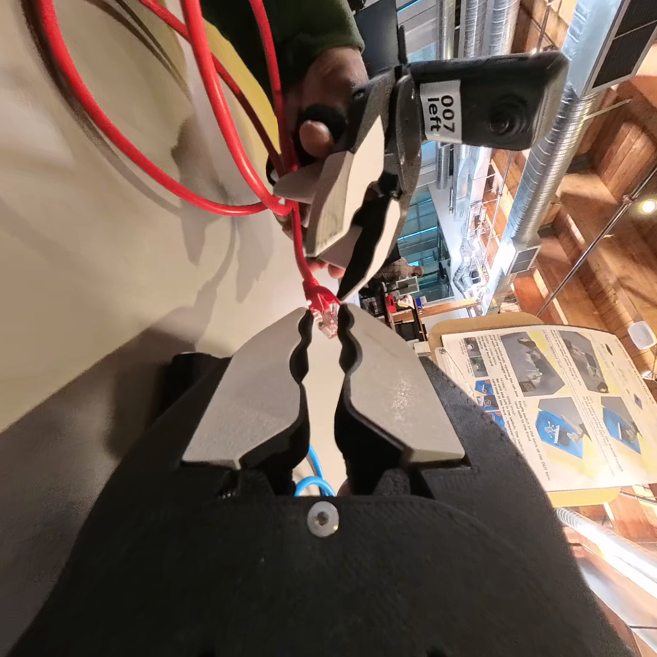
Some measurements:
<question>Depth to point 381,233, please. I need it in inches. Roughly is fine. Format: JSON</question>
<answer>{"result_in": 7}</answer>
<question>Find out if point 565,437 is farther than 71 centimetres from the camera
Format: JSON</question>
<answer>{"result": false}</answer>
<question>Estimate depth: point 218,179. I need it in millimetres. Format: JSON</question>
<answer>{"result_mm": 215}</answer>
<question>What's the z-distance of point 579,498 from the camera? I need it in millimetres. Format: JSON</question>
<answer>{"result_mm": 424}</answer>
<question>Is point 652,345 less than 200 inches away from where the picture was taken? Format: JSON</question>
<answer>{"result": true}</answer>
